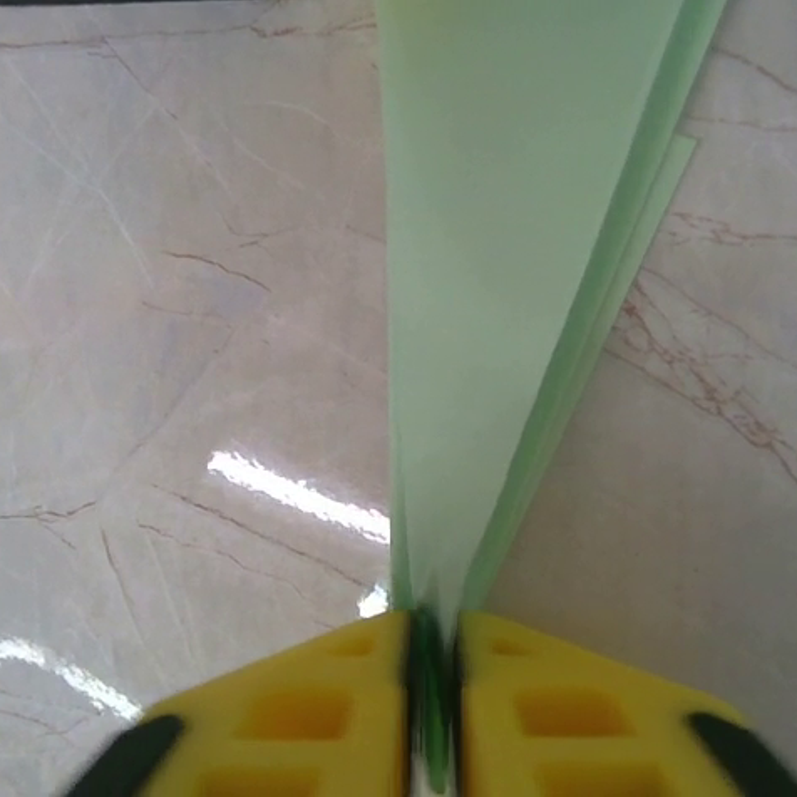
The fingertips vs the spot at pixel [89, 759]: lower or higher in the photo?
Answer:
higher
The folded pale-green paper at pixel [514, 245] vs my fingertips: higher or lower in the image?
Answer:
higher
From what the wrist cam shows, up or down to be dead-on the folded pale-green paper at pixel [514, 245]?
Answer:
up
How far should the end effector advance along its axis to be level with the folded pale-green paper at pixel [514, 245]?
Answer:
0.7 inches
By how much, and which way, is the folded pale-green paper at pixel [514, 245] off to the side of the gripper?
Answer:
right 0.4 inches
